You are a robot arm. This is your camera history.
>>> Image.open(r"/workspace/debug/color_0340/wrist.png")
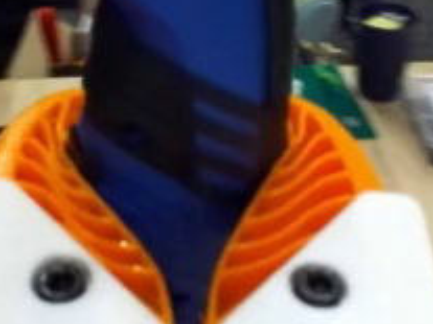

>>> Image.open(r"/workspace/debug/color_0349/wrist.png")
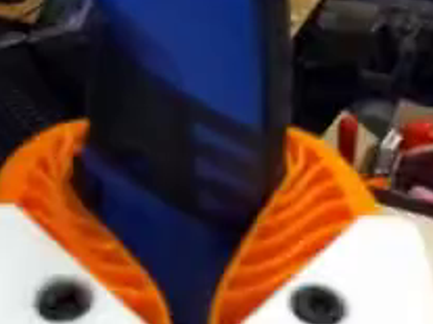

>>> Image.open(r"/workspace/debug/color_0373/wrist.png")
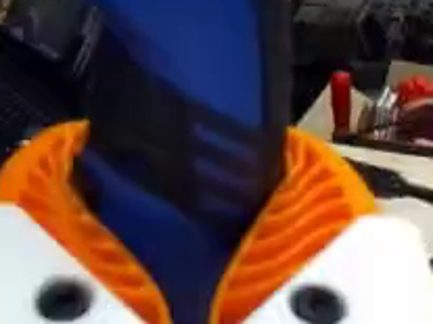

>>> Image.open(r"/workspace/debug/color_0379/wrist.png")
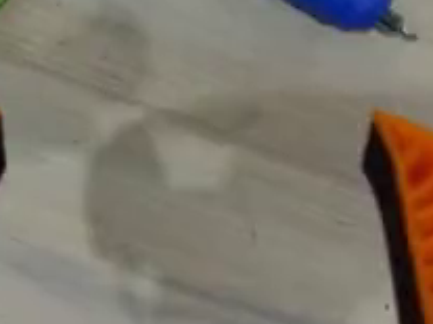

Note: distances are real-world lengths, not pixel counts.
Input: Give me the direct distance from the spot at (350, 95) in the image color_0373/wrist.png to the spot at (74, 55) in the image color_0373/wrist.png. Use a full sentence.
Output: Measured point to point, the spot at (350, 95) in the image color_0373/wrist.png and the spot at (74, 55) in the image color_0373/wrist.png are 15.7 inches apart.
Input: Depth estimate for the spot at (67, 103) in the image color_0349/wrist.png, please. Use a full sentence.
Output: The spot at (67, 103) in the image color_0349/wrist.png is at a depth of 43.8 inches.
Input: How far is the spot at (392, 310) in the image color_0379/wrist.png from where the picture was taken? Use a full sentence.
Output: Relative to the camera, the spot at (392, 310) in the image color_0379/wrist.png sits at a depth of 18.1 inches.
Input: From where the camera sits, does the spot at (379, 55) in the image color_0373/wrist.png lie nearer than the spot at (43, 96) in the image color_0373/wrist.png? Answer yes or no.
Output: No.
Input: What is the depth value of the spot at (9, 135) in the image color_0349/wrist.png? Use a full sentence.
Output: The distance between the lens and the spot at (9, 135) in the image color_0349/wrist.png is 41.2 inches.
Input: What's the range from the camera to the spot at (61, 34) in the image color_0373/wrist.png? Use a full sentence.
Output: Relative to the camera, the spot at (61, 34) in the image color_0373/wrist.png sits at a depth of 40.4 inches.
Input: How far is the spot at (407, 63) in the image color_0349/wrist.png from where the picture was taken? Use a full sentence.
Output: The camera is separated from the spot at (407, 63) in the image color_0349/wrist.png by 108.2 inches.
